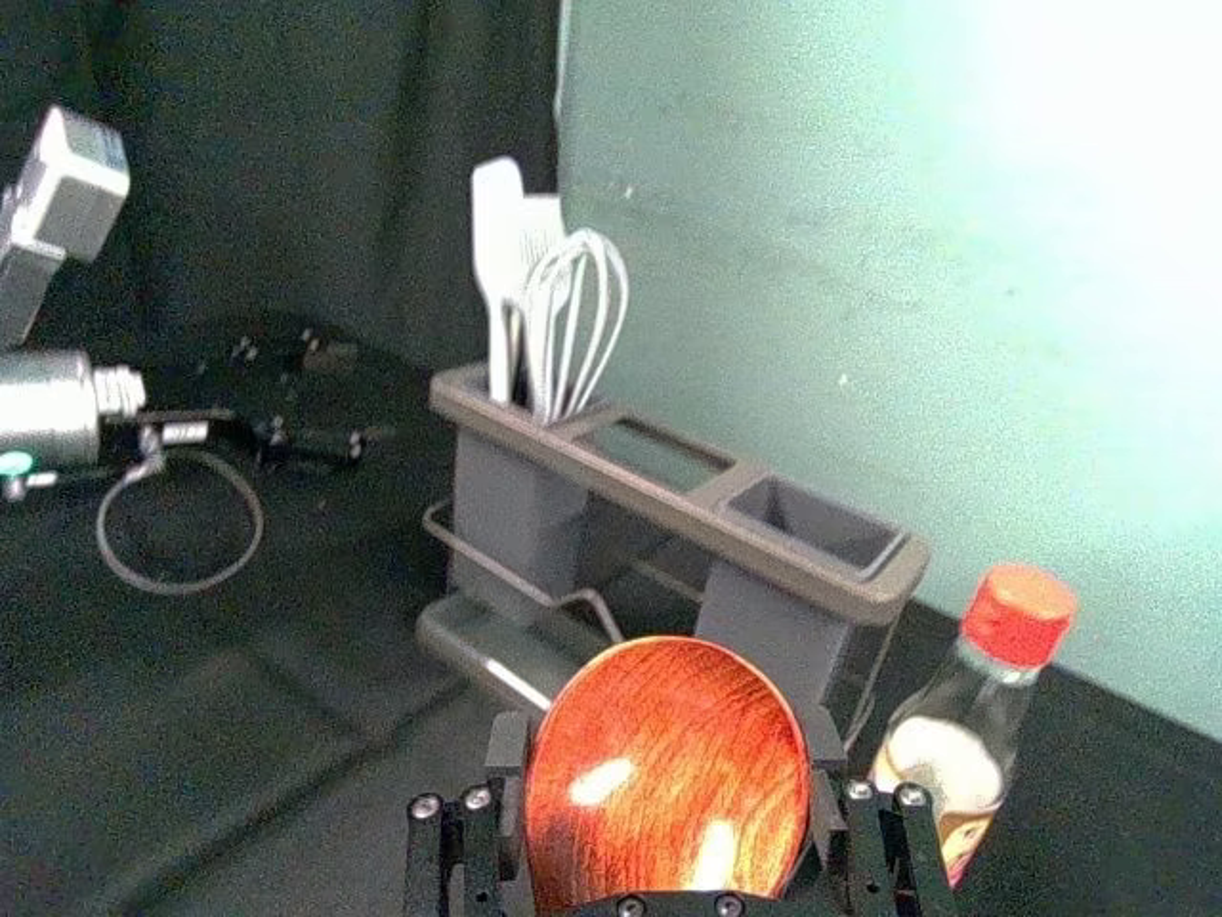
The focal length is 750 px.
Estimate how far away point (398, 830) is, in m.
0.335
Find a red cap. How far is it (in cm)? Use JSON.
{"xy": [1020, 616], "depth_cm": 24.5}
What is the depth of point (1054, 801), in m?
0.395
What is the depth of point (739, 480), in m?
0.313
